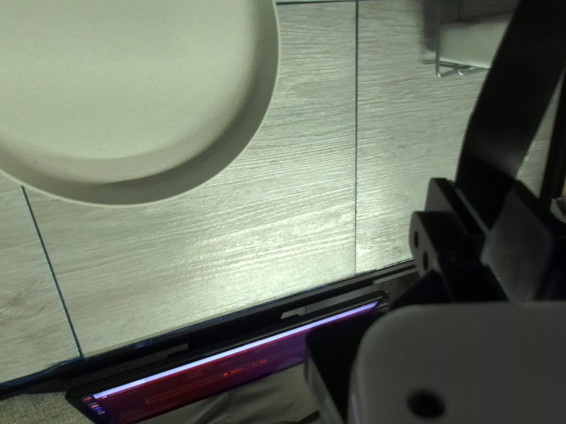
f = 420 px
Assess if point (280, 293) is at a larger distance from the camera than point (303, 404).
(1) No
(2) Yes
1
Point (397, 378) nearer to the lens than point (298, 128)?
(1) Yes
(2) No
1
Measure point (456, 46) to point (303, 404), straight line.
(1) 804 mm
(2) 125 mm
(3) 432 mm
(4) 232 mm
1
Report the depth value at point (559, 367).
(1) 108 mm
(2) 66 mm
2
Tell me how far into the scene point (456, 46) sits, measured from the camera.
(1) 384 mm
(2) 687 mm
1
